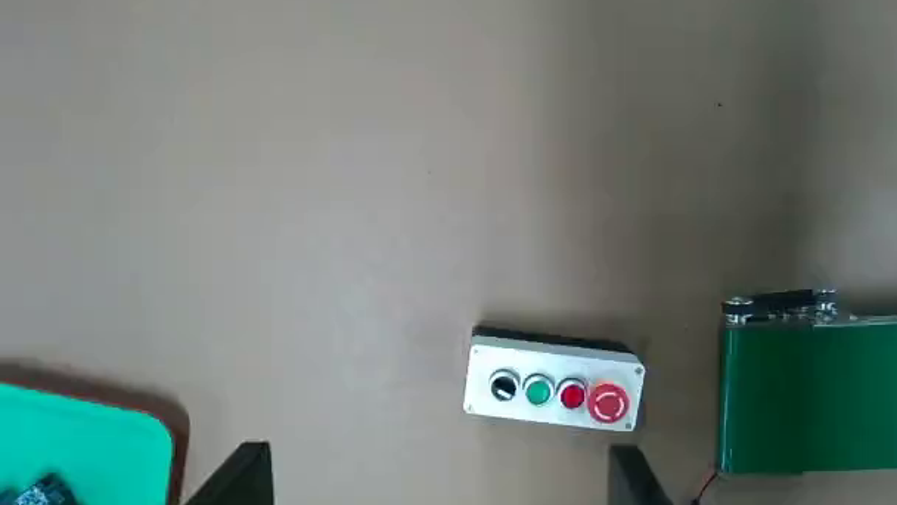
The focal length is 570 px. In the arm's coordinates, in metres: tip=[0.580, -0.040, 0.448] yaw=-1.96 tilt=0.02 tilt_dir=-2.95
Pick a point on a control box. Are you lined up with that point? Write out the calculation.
Control box: at (525, 377)
Going straight down, the gripper lands at: (468, 254)
Offset right in the image: about 0.055 m
Offset up in the image: about -0.113 m
Image right, in the arm's axes = (cos(yaw), sin(yaw)) = (cos(-1.96), sin(-1.96)) = (-0.379, -0.925)
Image up, in the arm's axes = (-sin(yaw), cos(yaw)) = (0.925, -0.379)
Move = offset right * image right + offset up * image up = 0.055 * (-0.379, -0.925) + (-0.113) * (0.925, -0.379) = (-0.125, -0.008) m
Goal = tip + move = (0.580, -0.040) + (-0.125, -0.008) = (0.455, -0.048) m
Distance to move = sqrt((-0.125)^2 + (-0.008)^2) = 0.125 m
Lined up (within 0.02 m)? 0.125 >= 0.02, so no
